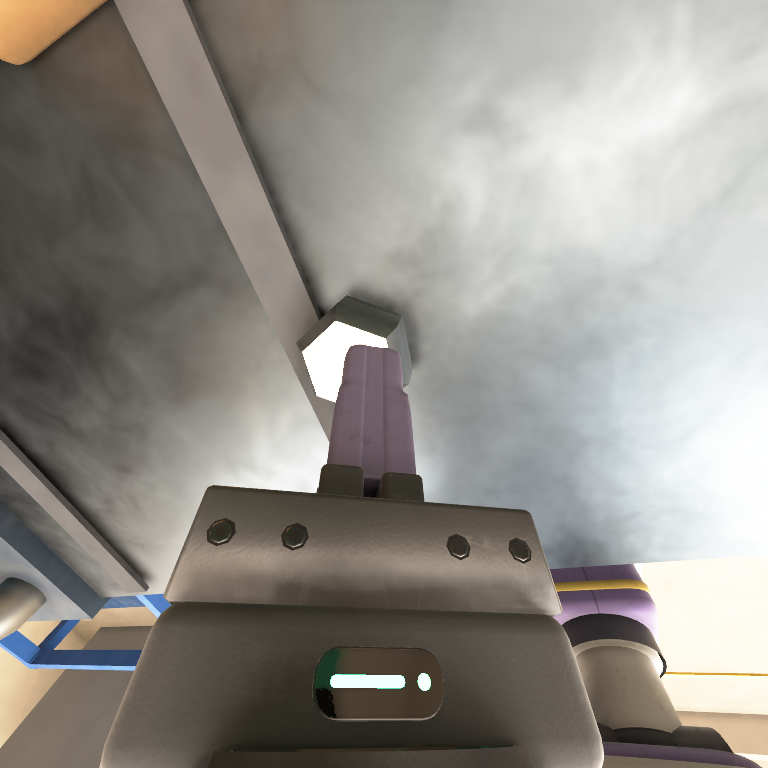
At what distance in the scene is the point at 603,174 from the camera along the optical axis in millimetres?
154

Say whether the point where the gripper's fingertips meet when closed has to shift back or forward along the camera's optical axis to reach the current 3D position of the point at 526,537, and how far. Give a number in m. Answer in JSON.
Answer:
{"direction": "back", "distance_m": 0.061}

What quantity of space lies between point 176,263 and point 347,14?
15.4 cm

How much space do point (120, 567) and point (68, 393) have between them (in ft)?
0.710

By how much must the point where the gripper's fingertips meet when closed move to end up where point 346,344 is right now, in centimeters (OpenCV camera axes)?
(-1.5, -1.3, 5.0)

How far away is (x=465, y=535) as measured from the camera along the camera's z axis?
0.067 m

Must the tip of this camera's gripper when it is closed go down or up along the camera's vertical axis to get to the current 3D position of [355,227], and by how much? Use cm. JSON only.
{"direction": "up", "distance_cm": 7.6}

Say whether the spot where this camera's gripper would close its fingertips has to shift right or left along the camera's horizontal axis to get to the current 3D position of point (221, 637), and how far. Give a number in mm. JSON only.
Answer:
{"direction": "left", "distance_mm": 19}

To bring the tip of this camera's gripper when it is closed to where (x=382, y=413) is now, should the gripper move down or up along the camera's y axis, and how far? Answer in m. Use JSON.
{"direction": "down", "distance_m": 0.017}

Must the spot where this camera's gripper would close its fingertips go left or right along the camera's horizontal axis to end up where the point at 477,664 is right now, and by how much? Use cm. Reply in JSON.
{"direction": "right", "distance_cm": 1.9}

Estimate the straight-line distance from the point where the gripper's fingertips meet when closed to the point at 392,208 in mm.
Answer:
94

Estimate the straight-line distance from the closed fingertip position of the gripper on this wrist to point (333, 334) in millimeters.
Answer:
57

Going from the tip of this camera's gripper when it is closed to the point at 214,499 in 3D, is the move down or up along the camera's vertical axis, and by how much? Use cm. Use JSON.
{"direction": "down", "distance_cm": 3.0}

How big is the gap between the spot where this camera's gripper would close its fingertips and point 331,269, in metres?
0.089

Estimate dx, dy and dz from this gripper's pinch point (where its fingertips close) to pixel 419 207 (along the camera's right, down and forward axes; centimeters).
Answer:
(2.3, -8.3, 4.2)

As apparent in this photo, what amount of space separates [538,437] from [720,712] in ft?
9.198

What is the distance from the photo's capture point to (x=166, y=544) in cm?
34.8

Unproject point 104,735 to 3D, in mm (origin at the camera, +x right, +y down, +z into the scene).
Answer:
(-1502, 1889, 1793)

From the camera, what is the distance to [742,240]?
0.157 metres

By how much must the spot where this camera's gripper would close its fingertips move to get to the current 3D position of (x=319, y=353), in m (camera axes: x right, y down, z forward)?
(-0.031, -0.009, 0.055)
